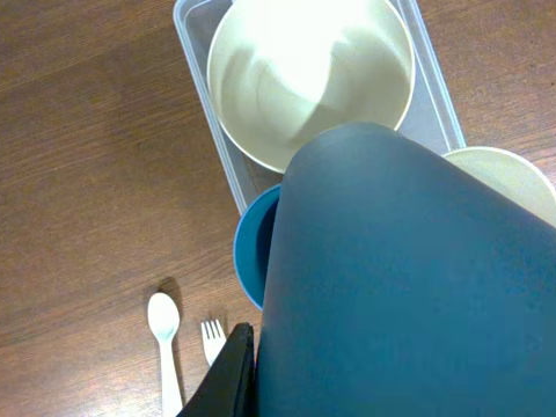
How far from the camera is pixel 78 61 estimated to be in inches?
15.81

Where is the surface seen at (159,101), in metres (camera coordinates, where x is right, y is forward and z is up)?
(-0.129, 0.402, 0.116)

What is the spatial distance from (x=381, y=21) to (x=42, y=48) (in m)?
0.357

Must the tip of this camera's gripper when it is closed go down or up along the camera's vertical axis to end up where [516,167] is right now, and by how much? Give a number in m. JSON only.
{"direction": "up", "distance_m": 0.058}

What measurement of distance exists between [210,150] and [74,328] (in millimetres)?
252

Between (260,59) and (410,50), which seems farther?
(260,59)

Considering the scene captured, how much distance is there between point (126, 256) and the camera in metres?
0.409

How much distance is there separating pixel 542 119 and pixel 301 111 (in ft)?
0.831

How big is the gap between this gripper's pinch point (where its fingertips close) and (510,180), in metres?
0.198

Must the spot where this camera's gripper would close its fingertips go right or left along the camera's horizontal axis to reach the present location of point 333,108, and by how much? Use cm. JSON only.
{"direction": "right", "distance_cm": 5.7}

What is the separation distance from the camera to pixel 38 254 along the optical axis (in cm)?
41.1

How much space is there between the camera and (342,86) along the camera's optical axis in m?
0.365

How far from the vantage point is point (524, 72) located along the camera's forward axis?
15.57 inches

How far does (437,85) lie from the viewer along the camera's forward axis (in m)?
0.301

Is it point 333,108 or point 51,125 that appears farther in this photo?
point 51,125

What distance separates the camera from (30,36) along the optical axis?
401 mm

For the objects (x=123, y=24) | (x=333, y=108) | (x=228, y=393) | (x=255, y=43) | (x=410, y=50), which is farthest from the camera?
(x=123, y=24)

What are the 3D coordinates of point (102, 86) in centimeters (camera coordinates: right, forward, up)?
(-19.2, 40.2, 13.3)

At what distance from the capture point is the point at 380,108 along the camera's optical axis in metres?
0.336

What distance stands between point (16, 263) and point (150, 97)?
0.788 feet

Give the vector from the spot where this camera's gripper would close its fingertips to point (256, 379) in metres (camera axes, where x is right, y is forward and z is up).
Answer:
(0.000, -0.017, -0.002)

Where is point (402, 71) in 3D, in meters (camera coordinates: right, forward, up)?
(0.102, 0.313, 0.113)

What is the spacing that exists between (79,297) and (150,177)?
0.157 m

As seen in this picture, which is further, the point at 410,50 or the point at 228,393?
the point at 410,50

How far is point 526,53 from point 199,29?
334 millimetres

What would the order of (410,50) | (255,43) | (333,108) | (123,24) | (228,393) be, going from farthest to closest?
1. (123,24)
2. (333,108)
3. (255,43)
4. (410,50)
5. (228,393)

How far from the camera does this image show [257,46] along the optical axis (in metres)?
0.343
